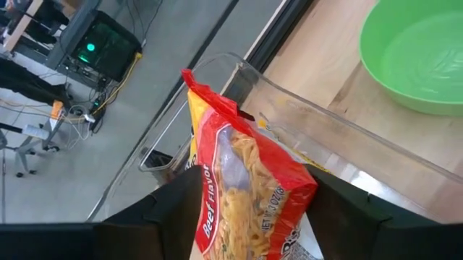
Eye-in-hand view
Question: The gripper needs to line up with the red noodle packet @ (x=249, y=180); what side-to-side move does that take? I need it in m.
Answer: Left by 0.004 metres.

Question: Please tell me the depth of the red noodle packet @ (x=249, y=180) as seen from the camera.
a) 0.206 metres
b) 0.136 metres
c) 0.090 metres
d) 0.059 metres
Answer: c)

